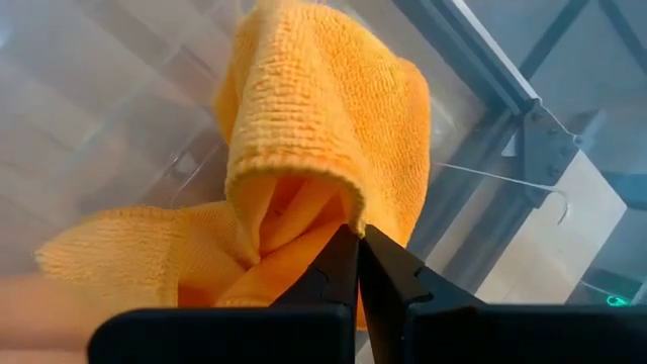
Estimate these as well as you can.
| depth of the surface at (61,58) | 176 millimeters. |
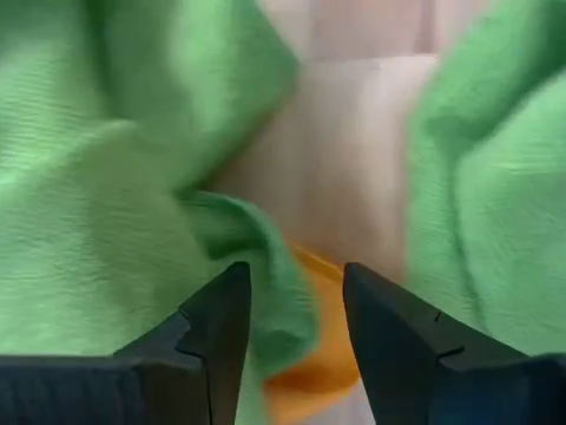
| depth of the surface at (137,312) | 92 millimeters. |
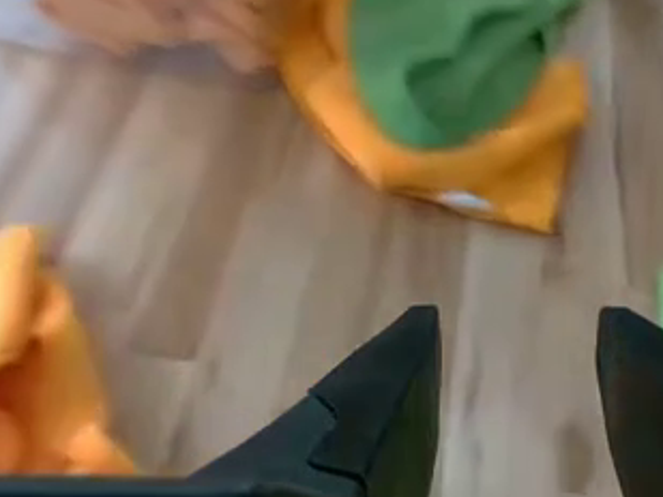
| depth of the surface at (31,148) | 467 millimeters. |
